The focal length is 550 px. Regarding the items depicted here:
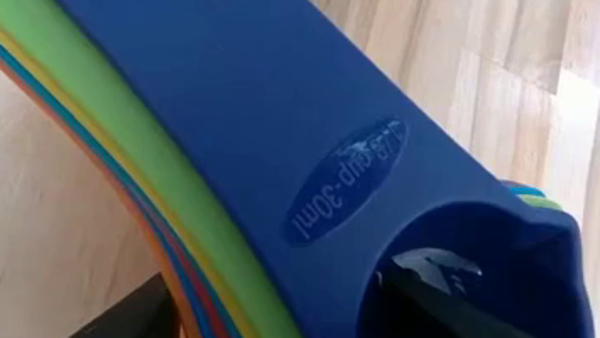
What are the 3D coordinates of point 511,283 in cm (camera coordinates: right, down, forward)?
(3.8, 2.1, 10.5)

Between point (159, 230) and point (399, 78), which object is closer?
point (159, 230)

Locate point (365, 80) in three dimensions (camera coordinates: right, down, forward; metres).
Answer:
(0.010, -0.014, 0.088)

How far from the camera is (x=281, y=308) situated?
0.257 feet

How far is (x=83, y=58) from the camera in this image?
7.8cm

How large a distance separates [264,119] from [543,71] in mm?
169

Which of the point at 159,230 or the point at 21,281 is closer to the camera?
the point at 159,230

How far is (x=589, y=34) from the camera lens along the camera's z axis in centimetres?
23.2

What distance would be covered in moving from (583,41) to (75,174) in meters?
0.198

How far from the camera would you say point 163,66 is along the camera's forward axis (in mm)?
78

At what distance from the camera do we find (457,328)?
0.265 ft

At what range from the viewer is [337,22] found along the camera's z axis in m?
0.179

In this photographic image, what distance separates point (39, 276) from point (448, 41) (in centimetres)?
15.2

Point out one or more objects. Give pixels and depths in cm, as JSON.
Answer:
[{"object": "measuring cups", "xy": [272, 212], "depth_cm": 7.8}, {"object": "dark blue cup", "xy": [323, 178], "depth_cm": 8.2}]

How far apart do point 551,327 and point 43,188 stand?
11.6 cm

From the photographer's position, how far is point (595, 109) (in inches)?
9.02

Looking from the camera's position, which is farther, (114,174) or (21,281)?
(21,281)

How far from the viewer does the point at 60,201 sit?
133 millimetres
